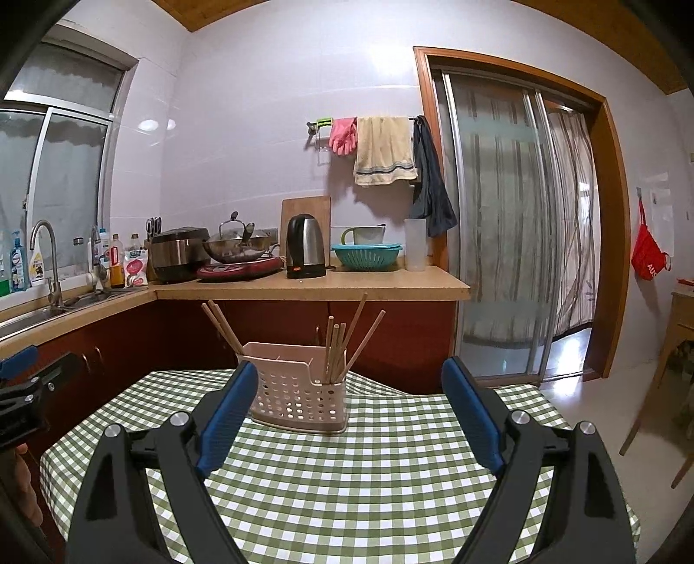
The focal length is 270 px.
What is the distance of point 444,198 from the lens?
1095mm

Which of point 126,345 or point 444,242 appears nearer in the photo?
point 126,345

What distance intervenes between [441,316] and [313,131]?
1091 millimetres

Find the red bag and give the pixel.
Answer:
(647, 259)

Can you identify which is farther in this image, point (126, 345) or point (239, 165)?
point (239, 165)

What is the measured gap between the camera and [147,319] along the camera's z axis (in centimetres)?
80.4

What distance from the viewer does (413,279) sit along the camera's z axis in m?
0.859

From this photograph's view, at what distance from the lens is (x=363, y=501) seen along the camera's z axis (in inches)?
10.64

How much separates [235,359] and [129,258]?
78.6cm

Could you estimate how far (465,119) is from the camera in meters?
1.287

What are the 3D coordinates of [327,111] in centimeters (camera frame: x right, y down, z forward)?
(-11.3, -94.9, 115.8)

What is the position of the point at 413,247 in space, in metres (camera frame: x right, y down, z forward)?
(0.257, -0.179, 1.027)

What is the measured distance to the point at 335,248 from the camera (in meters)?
1.043

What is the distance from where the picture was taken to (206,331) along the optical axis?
33.69 inches

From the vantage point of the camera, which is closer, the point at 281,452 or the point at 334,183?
the point at 281,452

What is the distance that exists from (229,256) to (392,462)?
93.3 cm

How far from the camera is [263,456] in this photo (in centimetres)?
35.2

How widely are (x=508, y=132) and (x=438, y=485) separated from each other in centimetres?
184.8
